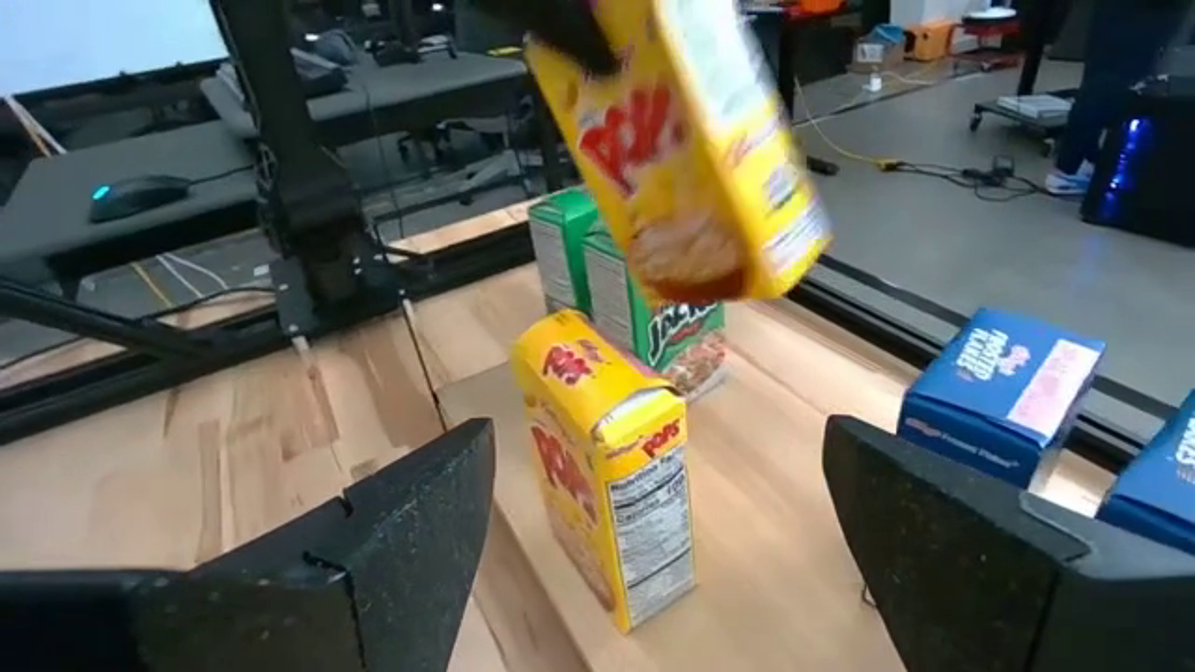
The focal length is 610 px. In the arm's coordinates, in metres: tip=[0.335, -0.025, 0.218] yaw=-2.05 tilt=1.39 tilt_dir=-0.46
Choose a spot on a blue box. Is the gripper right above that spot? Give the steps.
Blue box: at (990, 409)
Going straight down, the gripper lands: below the picture
Gap right in the picture ≈ 0.101 m
Gap up in the picture ≈ 0.070 m
Picture right, in the arm's axes = (cos(yaw), sin(yaw)) = (cos(-2.05), sin(-2.05)) = (-0.461, -0.887)
Picture up, in the arm's axes = (-sin(yaw), cos(yaw)) = (0.887, -0.461)
Move = gap right × picture right + gap up × picture up = 0.101 × (-0.461, -0.887) + 0.070 × (0.887, -0.461) = (0.016, -0.122) m
Goal = tip + move = (0.335, -0.025) + (0.016, -0.122) = (0.351, -0.147) m
Length of the move = √(0.016² + (-0.122)²) = 0.123 m
Lined up (within 0.02 m)? 0.123 ≥ 0.02, so no
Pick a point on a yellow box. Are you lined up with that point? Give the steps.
Yellow box: at (604, 407)
Going straight down, the gripper lands: below the picture
Gap right in the picture ≈ -0.022 m
Gap up in the picture ≈ 0.084 m
Picture right, in the arm's axes = (cos(yaw), sin(yaw)) = (cos(-2.05), sin(-2.05)) = (-0.461, -0.887)
Picture up, in the arm's axes = (-sin(yaw), cos(yaw)) = (0.887, -0.461)
Move = gap right × picture right + gap up × picture up = -0.022 × (-0.461, -0.887) + 0.084 × (0.887, -0.461) = (0.085, -0.019) m
Goal = tip + move = (0.335, -0.025) + (0.085, -0.019) = (0.420, -0.044) m
Length of the move = √(0.085² + (-0.019)²) = 0.087 m
Lined up (within 0.02 m)? 0.087 ≥ 0.02, so no
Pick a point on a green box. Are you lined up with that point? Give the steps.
Green box: at (674, 336)
Going straight down, the gripper lands: below the picture
Gap right in the picture ≈ 0.009 m
Gap up in the picture ≈ 0.229 m
Picture right, in the arm's axes = (cos(yaw), sin(yaw)) = (cos(-2.05), sin(-2.05)) = (-0.461, -0.887)
Picture up, in the arm's axes = (-sin(yaw), cos(yaw)) = (0.887, -0.461)
Move = gap right × picture right + gap up × picture up = 0.009 × (-0.461, -0.887) + 0.229 × (0.887, -0.461) = (0.199, -0.114) m
Goal = tip + move = (0.335, -0.025) + (0.199, -0.114) = (0.534, -0.139) m
Length of the move = √(0.199² + (-0.114)²) = 0.229 m
Lined up (within 0.02 m)? 0.229 ≥ 0.02, so no
